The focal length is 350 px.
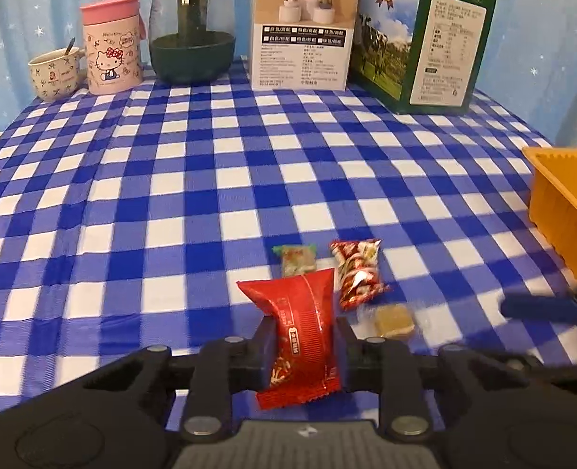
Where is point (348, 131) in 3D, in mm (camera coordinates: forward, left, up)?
(377, -66, 114)

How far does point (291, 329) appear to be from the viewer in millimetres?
143

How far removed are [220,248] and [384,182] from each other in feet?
0.53

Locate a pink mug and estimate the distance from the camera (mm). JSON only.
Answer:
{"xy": [112, 52], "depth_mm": 403}

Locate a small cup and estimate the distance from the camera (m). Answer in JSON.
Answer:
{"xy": [53, 73], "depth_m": 0.395}

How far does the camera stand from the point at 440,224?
28.1 centimetres

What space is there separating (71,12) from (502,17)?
101.7cm

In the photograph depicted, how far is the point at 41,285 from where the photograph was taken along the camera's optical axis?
0.20 meters

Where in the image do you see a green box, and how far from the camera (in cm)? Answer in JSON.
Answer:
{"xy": [430, 38], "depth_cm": 35.8}

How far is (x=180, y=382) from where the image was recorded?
92 millimetres

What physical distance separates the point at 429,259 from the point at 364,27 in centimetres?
37.4

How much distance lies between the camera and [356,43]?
0.48 metres

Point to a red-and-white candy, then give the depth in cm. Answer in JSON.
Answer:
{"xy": [356, 276], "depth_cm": 21.9}

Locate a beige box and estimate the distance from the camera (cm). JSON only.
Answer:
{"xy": [304, 24], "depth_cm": 40.0}

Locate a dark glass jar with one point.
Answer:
[191,28]

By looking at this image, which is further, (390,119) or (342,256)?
(390,119)

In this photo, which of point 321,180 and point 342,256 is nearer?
point 342,256

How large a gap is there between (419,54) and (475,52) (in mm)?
95

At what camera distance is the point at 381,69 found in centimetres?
43.5

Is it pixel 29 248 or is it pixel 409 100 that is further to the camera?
pixel 409 100

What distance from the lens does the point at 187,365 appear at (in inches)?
3.65

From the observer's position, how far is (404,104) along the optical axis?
1.378 feet

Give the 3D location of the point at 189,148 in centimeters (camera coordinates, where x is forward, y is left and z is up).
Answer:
(32.9, 9.7, 8.3)
